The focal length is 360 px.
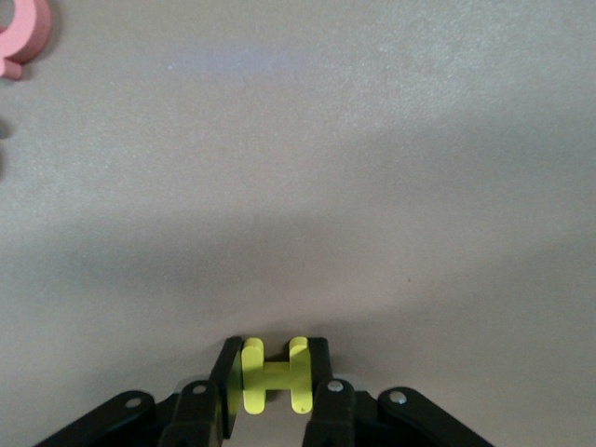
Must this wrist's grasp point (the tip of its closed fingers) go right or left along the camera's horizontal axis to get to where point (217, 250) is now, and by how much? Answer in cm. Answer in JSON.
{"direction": "left", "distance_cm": 2.4}

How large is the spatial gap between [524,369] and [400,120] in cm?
12.3

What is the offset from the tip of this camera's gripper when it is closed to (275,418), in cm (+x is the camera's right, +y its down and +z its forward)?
(-0.1, 2.9, 0.0)

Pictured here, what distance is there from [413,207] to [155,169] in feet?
0.347

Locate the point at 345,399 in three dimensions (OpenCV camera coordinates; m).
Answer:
(0.014, 0.053, 0.110)

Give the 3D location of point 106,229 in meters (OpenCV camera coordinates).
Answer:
(-0.081, 0.002, 0.149)

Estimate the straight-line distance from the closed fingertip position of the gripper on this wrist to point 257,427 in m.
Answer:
0.035

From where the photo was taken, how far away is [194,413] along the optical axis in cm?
10.1

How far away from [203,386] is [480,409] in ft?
0.415

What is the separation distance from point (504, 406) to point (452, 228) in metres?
0.088

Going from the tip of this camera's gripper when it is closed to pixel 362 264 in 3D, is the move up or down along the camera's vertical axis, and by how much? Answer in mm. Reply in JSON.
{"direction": "up", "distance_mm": 43}

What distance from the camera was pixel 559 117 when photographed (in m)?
0.141

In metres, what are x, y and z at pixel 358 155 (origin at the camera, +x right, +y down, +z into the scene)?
(0.023, -0.028, 0.144)

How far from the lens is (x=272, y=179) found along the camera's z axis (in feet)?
0.478

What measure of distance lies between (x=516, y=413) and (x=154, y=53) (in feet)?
0.718

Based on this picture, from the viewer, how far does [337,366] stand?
0.160 m

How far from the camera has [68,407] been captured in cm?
16.3

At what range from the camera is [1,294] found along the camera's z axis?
6.03 inches

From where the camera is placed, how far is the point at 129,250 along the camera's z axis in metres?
0.151

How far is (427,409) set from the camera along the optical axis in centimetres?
10.3

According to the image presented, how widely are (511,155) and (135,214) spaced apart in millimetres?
155

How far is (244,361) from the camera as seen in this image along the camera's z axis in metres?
0.149
